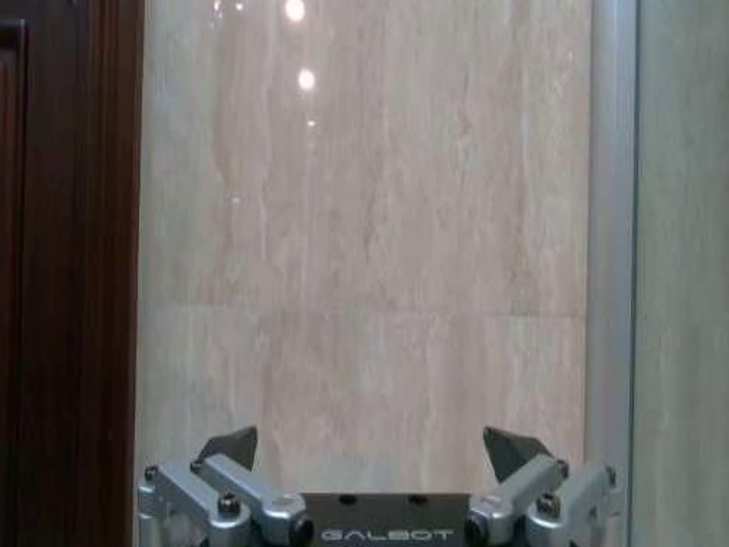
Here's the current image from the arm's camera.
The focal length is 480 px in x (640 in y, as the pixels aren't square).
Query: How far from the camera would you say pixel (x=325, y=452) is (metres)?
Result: 0.526 metres.
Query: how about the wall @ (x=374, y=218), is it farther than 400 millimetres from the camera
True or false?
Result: True.
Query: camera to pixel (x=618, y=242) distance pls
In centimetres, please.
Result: 52.7 centimetres.
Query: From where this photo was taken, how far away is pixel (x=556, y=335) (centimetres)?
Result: 55.6 centimetres.
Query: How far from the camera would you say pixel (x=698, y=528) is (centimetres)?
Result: 56.7 centimetres.
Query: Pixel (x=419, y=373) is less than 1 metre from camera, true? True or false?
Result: True.
